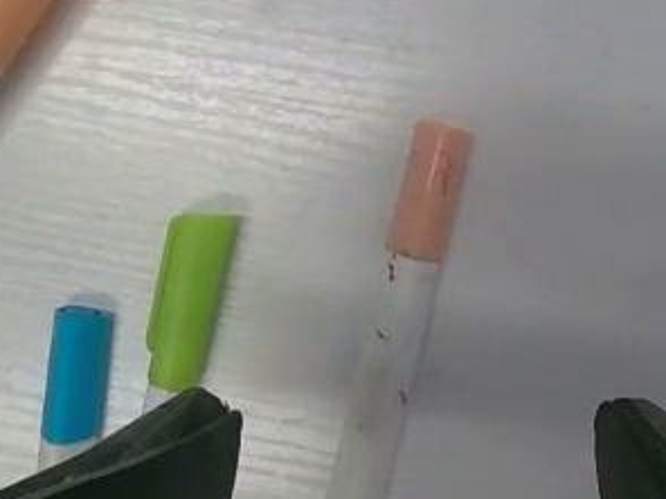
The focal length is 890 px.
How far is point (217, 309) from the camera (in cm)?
20.7
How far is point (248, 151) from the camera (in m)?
0.20
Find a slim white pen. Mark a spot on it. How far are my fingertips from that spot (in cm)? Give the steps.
Where the fingertips would meet: pixel (413, 412), depth ≈ 14.9 cm
Slim white pen: pixel (367, 464), depth ≈ 21.1 cm
Forward = object depth − fingertip depth = 21.1 − 14.9 = 6.2 cm
Right of the fingertips ≈ -1.2 cm
Down from the fingertips ≈ 2.0 cm
Distance = √(forward² + right² + down²) = √(6.2² + (-1.2)² + 2.0²) = 6.6 cm
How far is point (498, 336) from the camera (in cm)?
21.0
